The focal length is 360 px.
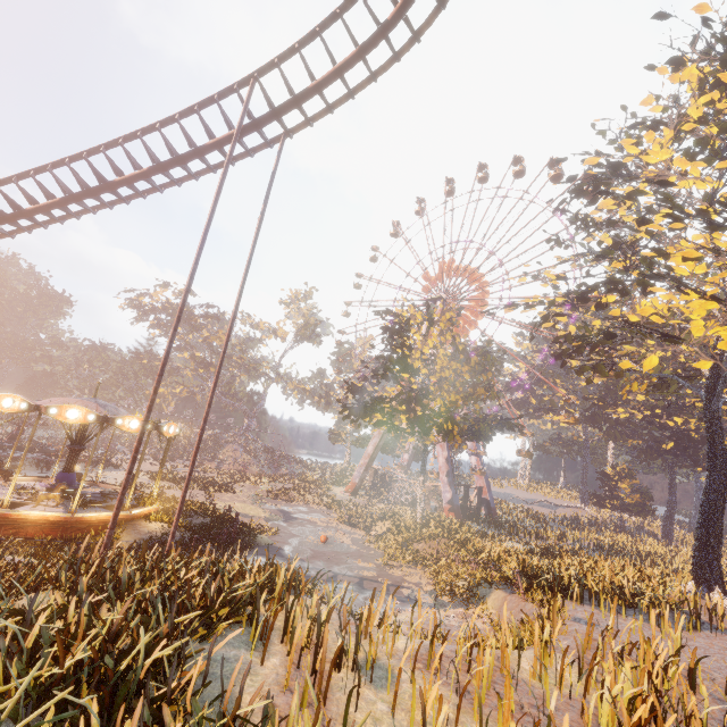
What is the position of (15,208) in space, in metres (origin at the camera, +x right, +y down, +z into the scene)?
(-15.27, -6.80, 15.94)

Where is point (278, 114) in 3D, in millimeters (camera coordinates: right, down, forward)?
(-3039, -8955, 13055)

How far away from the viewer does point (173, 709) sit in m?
4.78

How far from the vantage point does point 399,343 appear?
31.5 metres

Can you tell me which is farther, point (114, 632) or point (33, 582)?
point (33, 582)

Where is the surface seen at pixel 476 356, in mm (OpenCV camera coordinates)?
(8944, -584, 28766)

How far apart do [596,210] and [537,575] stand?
24116 mm

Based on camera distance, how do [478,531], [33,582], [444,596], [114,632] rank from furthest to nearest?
[478,531], [444,596], [33,582], [114,632]

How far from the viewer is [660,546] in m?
39.0

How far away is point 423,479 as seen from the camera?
1163 inches

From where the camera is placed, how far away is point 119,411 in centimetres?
1653

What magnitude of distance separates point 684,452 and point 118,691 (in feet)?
174

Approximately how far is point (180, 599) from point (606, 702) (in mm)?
8250

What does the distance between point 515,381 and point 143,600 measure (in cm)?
6805

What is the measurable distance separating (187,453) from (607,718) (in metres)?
58.2

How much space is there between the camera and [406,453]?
51.5 metres

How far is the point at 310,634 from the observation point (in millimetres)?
7508

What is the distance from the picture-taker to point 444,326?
31.7 meters

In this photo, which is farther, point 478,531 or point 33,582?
point 478,531

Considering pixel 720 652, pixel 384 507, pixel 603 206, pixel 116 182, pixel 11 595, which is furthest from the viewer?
pixel 384 507

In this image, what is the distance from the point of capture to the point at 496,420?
28.0 metres

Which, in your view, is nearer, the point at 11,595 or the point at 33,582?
the point at 11,595

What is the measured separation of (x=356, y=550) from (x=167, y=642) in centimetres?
1800
